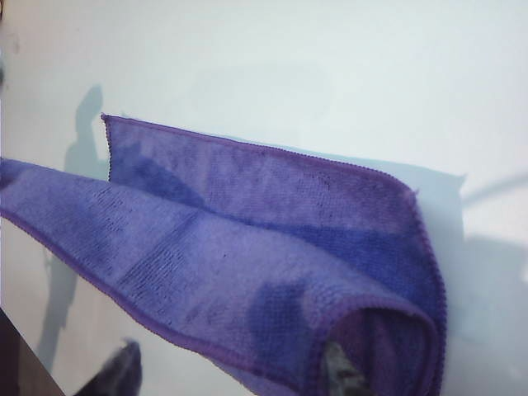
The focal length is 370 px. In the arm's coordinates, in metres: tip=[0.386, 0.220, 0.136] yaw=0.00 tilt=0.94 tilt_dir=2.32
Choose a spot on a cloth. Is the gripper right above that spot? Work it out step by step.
Cloth: pixel (200, 200)
Spot straight below the gripper: (389, 300)
Offset right in the image ≈ -0.131 m
Offset up in the image ≈ 0.046 m
Image right, in the arm's axes = (cos(yaw), sin(yaw)) = (cos(0.00), sin(0.00)) = (1.000, 0.000)
Image up, in the arm's axes = (-sin(yaw), cos(yaw)) = (0.000, 1.000)
Move = offset right * image right + offset up * image up = -0.131 * (1.000, 0.000) + 0.046 * (0.000, 1.000) = (-0.131, 0.046) m
Target = tip + move = (0.386, 0.220) + (-0.131, 0.046) = (0.255, 0.266) m
Distance to move = sqrt((-0.131)^2 + 0.046^2) = 0.139 m
Lined up (within 0.02 m)? 0.139 >= 0.02, so no
